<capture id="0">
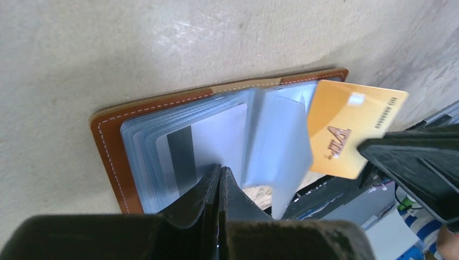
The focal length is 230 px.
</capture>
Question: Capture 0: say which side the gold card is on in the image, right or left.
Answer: right

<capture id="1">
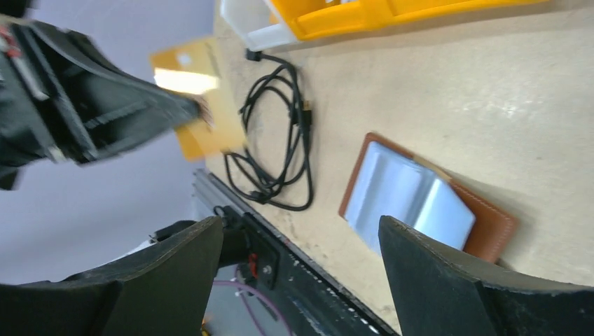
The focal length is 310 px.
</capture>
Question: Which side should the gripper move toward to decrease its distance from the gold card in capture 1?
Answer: left

